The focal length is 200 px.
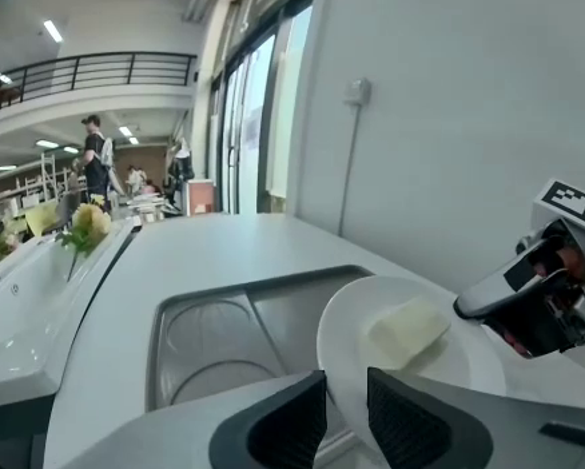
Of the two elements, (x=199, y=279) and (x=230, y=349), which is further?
(x=199, y=279)

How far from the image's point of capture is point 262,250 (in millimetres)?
490

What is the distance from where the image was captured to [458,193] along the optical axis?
1.292ft

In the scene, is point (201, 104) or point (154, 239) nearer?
point (154, 239)

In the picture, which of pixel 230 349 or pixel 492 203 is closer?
pixel 230 349

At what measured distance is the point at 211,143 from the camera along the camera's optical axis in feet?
11.729

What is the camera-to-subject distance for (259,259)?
0.434 m

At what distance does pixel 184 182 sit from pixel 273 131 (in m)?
2.260

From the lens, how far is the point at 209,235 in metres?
0.597

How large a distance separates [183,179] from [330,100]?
332.4 cm

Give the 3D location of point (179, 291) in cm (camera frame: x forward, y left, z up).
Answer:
(29.8, 17.8, -8.2)

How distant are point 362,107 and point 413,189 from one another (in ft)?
1.167

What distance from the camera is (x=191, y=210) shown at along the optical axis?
3.234m

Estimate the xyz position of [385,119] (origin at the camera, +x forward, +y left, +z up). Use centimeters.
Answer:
(56.7, -27.1, 37.3)

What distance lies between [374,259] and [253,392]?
1.488 ft

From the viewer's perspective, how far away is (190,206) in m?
3.214

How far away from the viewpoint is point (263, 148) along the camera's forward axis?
1.797 m
